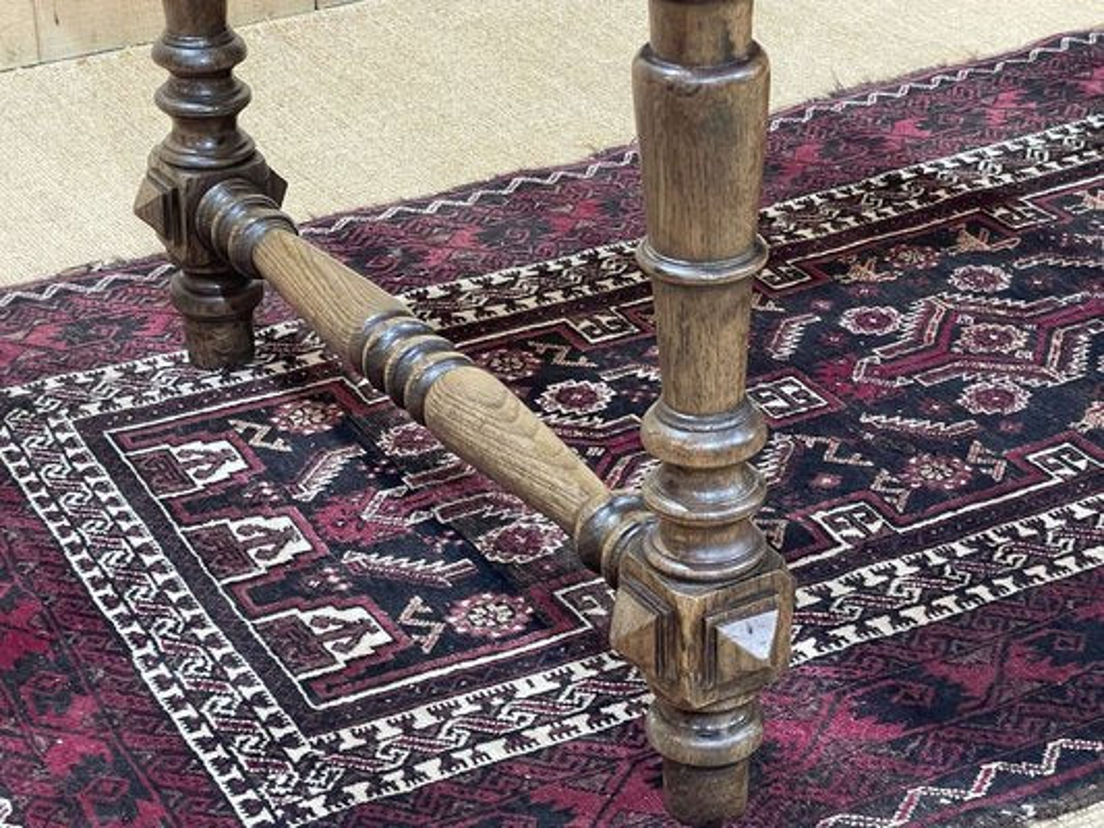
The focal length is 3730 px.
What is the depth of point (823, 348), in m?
2.847
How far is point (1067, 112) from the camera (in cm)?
326.5
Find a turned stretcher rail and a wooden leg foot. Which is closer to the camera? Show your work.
Turned stretcher rail: at (425, 375), depth ≈ 253.1 cm
Wooden leg foot: at (216, 319), depth ≈ 283.0 cm
Depths: 253.1 < 283.0
Closer: turned stretcher rail
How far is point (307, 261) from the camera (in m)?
2.678
